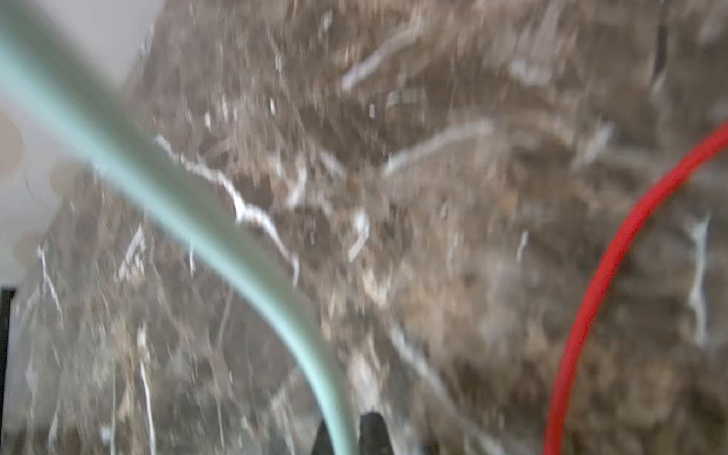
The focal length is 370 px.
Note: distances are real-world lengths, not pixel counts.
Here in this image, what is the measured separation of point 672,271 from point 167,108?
0.33 m

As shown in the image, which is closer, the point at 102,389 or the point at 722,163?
the point at 722,163

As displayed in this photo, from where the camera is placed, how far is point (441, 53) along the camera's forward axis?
0.457ft

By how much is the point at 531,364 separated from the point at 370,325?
51 mm

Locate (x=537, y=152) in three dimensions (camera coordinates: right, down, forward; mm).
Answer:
(50, -20, 108)

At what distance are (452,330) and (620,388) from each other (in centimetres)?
4.0

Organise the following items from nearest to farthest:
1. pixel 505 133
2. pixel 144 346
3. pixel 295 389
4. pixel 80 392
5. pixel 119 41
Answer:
pixel 505 133
pixel 295 389
pixel 144 346
pixel 80 392
pixel 119 41

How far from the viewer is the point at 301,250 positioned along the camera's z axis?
156mm

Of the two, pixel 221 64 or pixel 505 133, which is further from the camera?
pixel 221 64

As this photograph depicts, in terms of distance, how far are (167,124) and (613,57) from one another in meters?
0.29

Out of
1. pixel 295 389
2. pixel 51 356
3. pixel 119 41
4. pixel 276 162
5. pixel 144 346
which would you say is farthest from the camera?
pixel 119 41

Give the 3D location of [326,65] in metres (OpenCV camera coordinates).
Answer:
(-0.019, -0.075, 0.180)

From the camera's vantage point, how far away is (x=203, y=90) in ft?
0.85

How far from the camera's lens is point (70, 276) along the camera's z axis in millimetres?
330

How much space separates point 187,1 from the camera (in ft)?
1.10

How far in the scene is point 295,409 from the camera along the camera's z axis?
13.5 cm

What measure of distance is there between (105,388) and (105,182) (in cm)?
19.4

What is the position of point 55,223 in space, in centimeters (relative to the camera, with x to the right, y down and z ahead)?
(-35.6, -0.4, 41.1)

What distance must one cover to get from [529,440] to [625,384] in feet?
0.08

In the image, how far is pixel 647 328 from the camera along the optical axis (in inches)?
3.29

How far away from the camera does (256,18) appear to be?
0.788 ft

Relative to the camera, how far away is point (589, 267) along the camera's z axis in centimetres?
9.3

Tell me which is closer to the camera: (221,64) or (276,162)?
(276,162)
